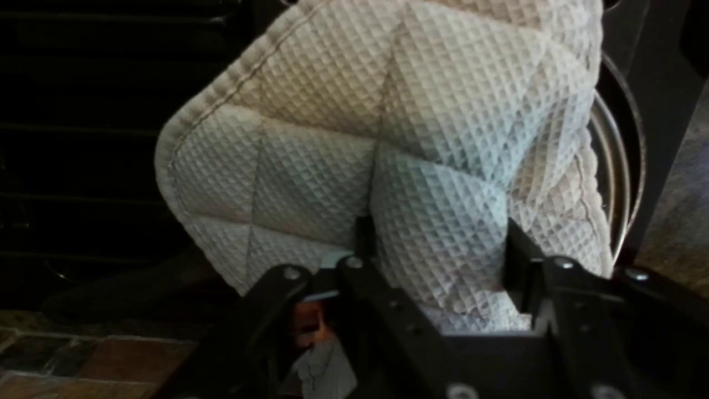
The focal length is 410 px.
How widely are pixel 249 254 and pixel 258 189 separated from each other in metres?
0.030

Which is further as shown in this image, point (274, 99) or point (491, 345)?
point (274, 99)

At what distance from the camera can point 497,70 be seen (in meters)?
0.139

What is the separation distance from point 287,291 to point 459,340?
4.6 centimetres

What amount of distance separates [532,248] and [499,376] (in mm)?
65

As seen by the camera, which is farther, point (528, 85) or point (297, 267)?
point (528, 85)

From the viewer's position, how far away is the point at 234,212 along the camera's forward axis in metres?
0.174

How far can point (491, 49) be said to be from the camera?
139 millimetres

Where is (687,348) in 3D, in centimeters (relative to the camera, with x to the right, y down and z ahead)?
(8.0, 3.6, 9.9)

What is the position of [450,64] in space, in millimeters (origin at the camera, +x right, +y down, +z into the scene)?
(32, -47, 139)

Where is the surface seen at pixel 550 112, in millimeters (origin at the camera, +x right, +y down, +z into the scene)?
(68, -32, 144)

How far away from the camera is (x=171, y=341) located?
1.342ft

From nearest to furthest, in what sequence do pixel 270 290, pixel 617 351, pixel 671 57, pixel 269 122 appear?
pixel 617 351 < pixel 270 290 < pixel 269 122 < pixel 671 57

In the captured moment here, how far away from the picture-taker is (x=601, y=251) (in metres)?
0.175

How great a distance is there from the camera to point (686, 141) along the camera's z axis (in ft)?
0.918

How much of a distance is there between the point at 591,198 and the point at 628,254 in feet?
0.668

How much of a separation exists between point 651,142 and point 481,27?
0.210 m

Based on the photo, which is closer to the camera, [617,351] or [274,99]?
[617,351]

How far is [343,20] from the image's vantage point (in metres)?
0.147

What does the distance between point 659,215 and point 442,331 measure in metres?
0.256

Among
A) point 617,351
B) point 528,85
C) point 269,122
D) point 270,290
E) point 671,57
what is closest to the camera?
point 617,351

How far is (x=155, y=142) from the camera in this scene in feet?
0.886

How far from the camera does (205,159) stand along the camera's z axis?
0.171 metres
